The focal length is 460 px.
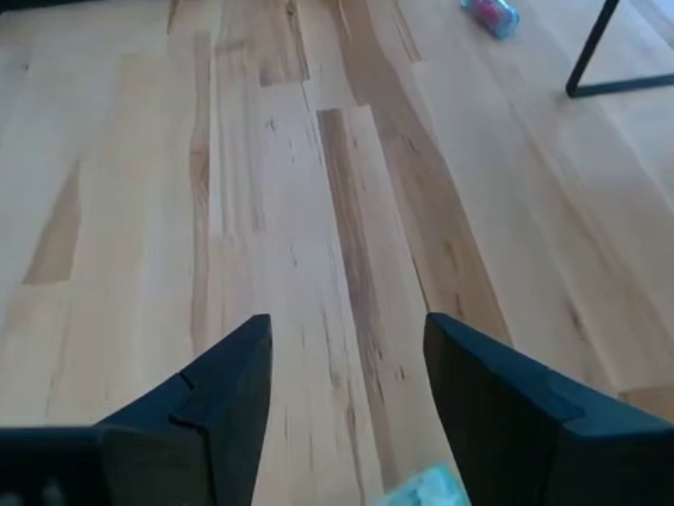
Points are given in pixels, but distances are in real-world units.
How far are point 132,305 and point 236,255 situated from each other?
0.238 ft

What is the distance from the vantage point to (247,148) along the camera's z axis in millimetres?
351

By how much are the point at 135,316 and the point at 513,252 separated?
242 mm

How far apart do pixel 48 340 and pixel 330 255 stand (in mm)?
183

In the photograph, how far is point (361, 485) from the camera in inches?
8.88

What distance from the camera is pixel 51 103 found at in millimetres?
386

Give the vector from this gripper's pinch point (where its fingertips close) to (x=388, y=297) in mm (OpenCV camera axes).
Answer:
(26, 9, 172)

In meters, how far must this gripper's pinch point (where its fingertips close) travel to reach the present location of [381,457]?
0.151

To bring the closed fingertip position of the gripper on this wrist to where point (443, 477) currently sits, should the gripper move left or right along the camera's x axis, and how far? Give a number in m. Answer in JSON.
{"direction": "right", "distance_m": 0.045}

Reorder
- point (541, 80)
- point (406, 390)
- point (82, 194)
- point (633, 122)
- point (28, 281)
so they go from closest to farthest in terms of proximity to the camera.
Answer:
point (406, 390)
point (28, 281)
point (82, 194)
point (633, 122)
point (541, 80)

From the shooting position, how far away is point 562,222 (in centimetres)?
30.9

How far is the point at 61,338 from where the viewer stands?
26.9 centimetres

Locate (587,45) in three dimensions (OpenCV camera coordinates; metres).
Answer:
(0.184, -0.152, 0.342)

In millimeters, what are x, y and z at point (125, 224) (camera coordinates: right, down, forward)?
(-150, -20, 315)

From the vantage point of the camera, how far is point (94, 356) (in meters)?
0.263

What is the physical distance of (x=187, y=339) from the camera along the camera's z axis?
0.268 metres

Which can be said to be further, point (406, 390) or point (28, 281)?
point (28, 281)

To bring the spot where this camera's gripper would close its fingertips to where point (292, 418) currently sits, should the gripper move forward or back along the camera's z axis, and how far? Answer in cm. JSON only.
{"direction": "forward", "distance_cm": 13.4}

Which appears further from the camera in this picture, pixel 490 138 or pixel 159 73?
pixel 159 73

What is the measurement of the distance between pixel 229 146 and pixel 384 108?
12.8 centimetres

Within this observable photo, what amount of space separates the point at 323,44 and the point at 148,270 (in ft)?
0.872

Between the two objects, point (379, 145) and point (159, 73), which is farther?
point (159, 73)

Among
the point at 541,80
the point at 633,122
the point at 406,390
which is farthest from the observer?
the point at 541,80

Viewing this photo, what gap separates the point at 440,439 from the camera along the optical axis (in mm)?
237

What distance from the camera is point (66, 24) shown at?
0.450m

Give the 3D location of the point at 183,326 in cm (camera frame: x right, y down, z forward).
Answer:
(-9.4, 4.5, 27.2)

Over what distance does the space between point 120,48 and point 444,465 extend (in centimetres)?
44.8
